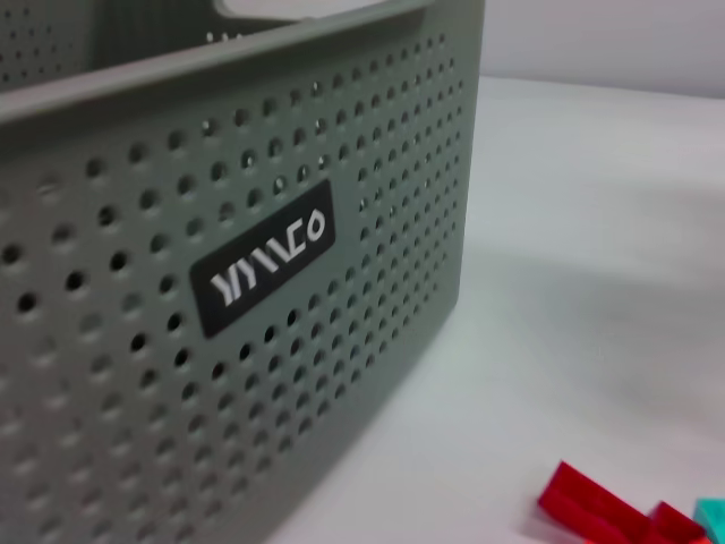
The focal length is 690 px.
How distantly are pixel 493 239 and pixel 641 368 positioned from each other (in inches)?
5.47

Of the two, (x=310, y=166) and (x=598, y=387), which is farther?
(x=598, y=387)

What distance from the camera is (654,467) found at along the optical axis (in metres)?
0.254

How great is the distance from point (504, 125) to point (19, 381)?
558 millimetres

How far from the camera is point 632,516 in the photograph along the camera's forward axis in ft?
0.720

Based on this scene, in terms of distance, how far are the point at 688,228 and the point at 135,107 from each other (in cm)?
38.1

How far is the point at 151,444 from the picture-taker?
0.543 feet

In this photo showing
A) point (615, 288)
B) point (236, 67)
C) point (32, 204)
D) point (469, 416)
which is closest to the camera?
point (32, 204)

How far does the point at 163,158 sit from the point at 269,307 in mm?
57

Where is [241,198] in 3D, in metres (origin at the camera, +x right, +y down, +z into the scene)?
(-0.028, -0.019, 0.169)

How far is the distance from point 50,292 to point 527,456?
7.45 inches

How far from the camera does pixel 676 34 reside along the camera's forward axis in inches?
27.45

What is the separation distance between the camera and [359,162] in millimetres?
212

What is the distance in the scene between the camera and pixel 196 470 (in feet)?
0.594

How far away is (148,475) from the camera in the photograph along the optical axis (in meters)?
0.167

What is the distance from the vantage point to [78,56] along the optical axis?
393 millimetres

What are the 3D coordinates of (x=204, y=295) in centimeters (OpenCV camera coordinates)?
(-3.6, 0.5, 16.7)

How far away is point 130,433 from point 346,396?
95 mm

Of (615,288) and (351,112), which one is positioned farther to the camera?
(615,288)

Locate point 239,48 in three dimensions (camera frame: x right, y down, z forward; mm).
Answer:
(-25, -49, 149)

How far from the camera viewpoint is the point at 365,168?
0.711 ft

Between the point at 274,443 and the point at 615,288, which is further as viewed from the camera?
the point at 615,288

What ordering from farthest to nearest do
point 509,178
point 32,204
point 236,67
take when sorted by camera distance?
point 509,178 > point 236,67 > point 32,204
